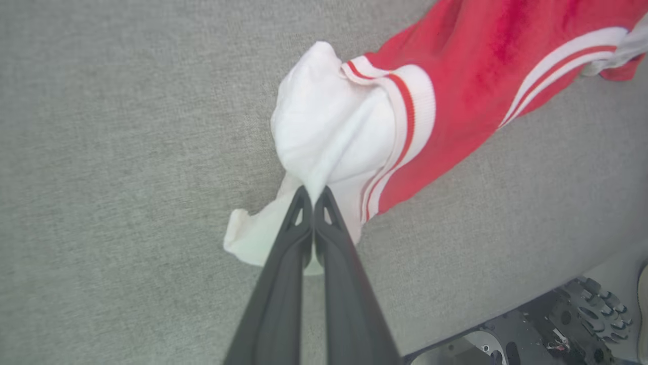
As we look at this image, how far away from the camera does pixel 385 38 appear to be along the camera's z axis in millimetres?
173

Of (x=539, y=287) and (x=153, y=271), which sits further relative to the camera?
(x=539, y=287)

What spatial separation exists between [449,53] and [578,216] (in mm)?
176

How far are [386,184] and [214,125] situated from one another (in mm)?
112

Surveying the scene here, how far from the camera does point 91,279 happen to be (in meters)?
0.135

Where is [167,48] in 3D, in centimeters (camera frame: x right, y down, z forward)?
(-9.8, -8.0, 15.2)

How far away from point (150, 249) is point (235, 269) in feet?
0.165

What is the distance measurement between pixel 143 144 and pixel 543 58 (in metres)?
0.265

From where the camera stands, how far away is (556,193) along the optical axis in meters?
0.188

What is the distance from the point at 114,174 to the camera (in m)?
0.140

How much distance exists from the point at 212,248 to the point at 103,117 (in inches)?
4.03

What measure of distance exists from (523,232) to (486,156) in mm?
66

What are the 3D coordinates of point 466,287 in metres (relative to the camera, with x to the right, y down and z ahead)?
(0.104, 0.081, 0.175)

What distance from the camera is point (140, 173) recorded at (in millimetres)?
143

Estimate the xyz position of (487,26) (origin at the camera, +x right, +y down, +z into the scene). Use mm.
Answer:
(108, -97, 155)

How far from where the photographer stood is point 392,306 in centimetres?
16.7

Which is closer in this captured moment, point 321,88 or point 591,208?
point 321,88

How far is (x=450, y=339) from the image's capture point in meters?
0.178

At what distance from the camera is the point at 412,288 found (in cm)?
16.8

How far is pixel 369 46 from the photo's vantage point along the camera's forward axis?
0.171m
